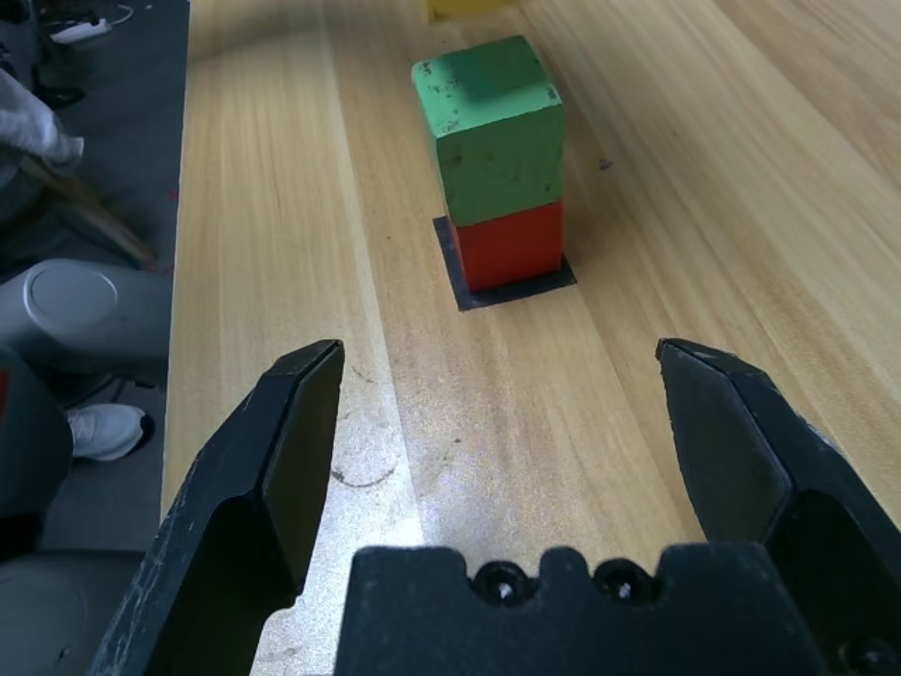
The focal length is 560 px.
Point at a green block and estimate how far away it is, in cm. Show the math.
Pixel: (493, 106)
Edge pixels: (475, 46), (518, 210)
Size in pixels = sqrt((518 - 475)^2 + (210 - 46)^2) = 170 px
Actual size ≈ 5.5 cm
Distance = focal length * actual size / size in pixels = 560 * 5.5 / 170 = 18.1 cm
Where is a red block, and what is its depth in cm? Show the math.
Pixel: (514, 247)
Edge pixels: (461, 258), (562, 237)
Size in pixels = sqrt((562 - 461)^2 + (258 - 237)^2) = 103 px
Actual size ≈ 3.9 cm
Distance = focal length * actual size / size in pixels = 560 * 3.9 / 103 = 21.2 cm
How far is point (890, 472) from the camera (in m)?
0.164
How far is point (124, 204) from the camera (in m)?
1.434
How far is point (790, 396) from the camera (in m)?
0.181
